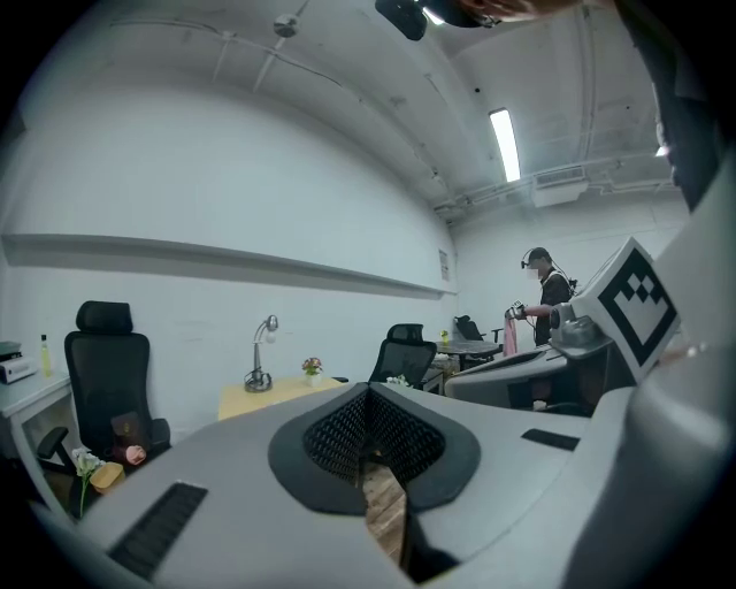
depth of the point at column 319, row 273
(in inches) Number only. 54.4
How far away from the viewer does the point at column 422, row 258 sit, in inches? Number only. 94.4
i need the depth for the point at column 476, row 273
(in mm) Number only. 3213
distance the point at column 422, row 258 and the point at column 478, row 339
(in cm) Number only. 202.6
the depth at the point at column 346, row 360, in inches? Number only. 58.2
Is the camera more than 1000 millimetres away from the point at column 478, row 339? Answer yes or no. yes
